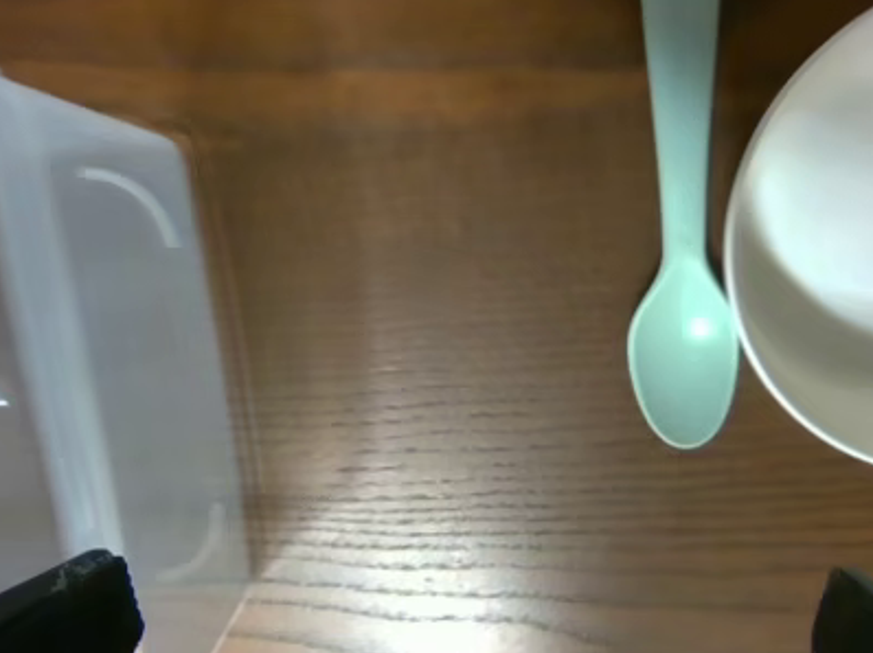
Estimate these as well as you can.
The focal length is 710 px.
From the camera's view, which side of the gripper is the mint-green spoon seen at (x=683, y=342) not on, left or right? left
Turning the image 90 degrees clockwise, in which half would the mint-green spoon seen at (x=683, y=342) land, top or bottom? bottom
